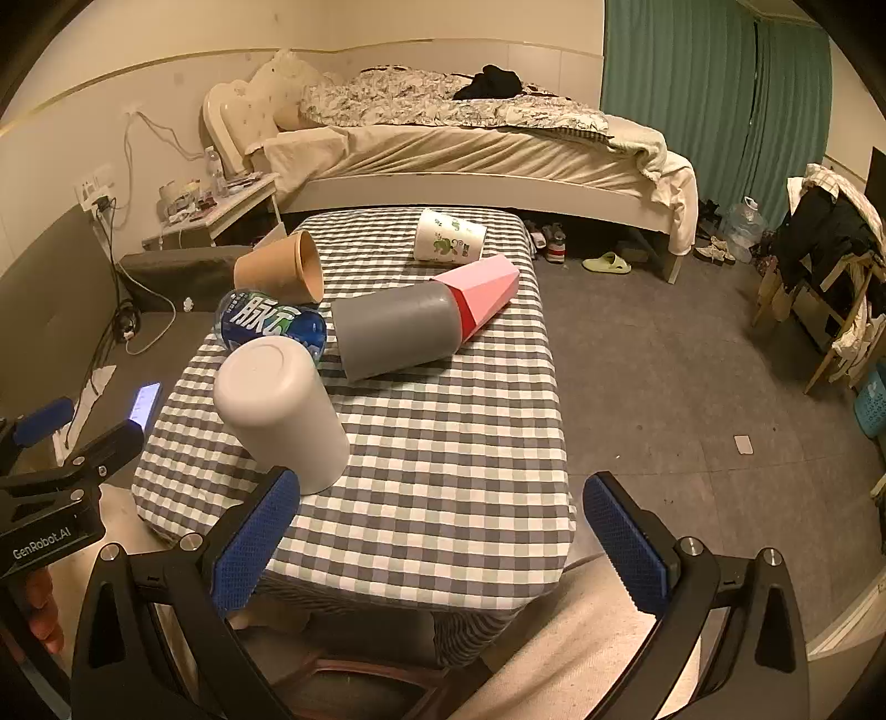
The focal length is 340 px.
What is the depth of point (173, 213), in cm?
80.1
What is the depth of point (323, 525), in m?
0.211
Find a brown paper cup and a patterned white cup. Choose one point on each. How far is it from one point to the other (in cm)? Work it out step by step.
Brown paper cup: pixel (280, 274), depth: about 32.0 cm
Patterned white cup: pixel (449, 241), depth: about 38.6 cm
Gap in the image plane: about 18.6 cm
Depth gap = 38.6 - 32.0 = 6.6 cm
Distance = sqrt(gap in the image plane^2 + depth gap^2) = sqrt(18.6^2 + 6.6^2) = 19.7 cm
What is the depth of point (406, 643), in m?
0.501
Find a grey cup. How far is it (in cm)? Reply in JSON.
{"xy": [396, 335], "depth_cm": 26.5}
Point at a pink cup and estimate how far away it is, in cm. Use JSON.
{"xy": [485, 291], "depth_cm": 30.4}
